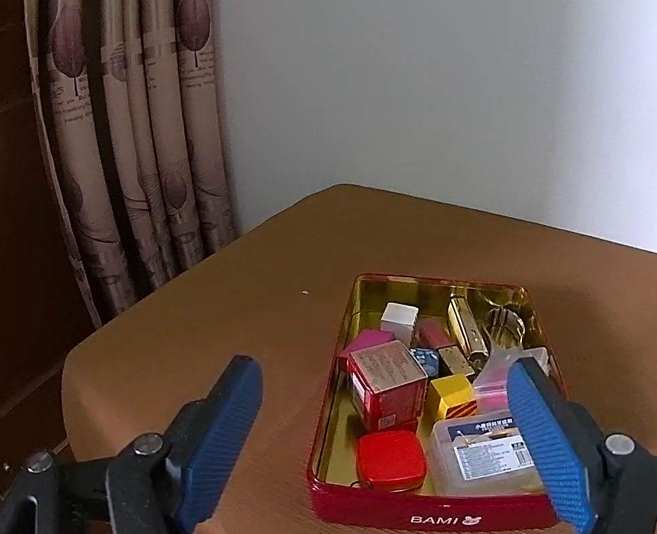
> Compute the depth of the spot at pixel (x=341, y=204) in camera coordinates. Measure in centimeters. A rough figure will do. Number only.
73
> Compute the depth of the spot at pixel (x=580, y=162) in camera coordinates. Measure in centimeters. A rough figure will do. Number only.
58
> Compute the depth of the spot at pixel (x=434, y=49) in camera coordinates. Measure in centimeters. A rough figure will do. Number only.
62
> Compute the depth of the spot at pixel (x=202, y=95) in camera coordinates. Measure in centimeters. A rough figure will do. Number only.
86
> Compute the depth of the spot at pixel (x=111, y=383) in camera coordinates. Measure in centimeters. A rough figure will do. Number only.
38
